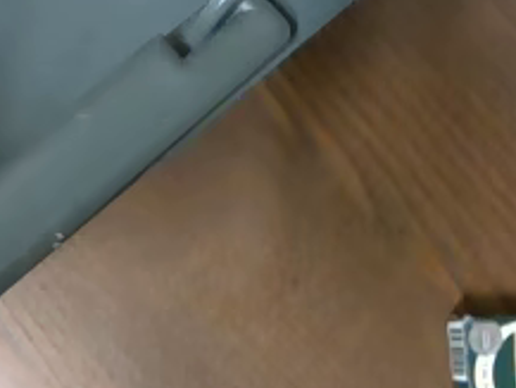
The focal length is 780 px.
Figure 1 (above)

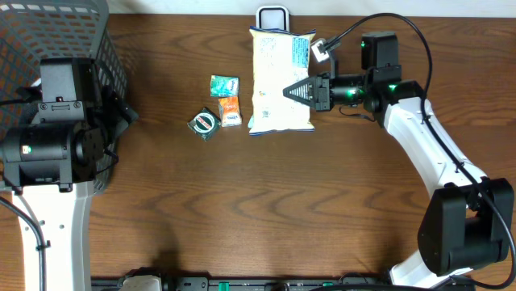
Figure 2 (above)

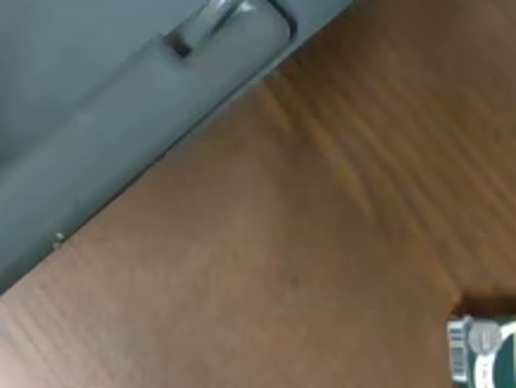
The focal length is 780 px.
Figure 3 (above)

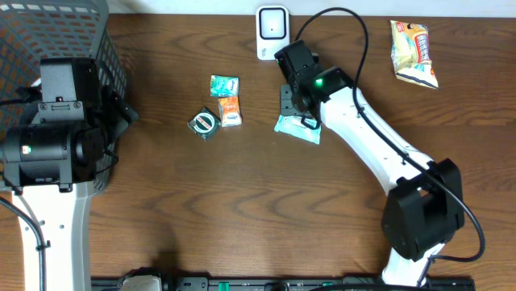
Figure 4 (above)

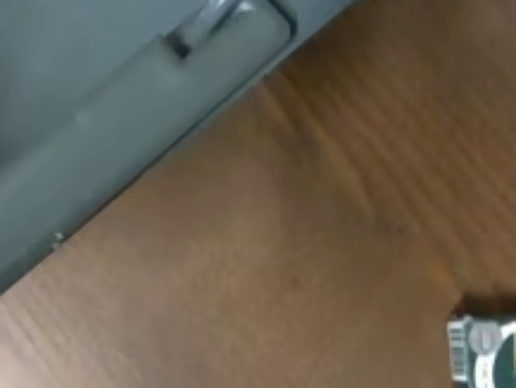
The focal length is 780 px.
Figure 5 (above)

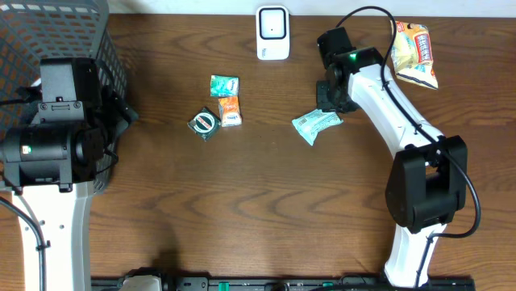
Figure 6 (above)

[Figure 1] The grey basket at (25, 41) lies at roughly 14.4 inches from the camera.
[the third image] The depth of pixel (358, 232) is 16.5 inches.
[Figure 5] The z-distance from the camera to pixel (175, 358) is 15.3 inches.
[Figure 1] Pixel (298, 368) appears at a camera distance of 15.8 inches.
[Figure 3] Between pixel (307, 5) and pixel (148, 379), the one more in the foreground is pixel (307, 5).
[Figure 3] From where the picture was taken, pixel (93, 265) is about 15.2 inches away.
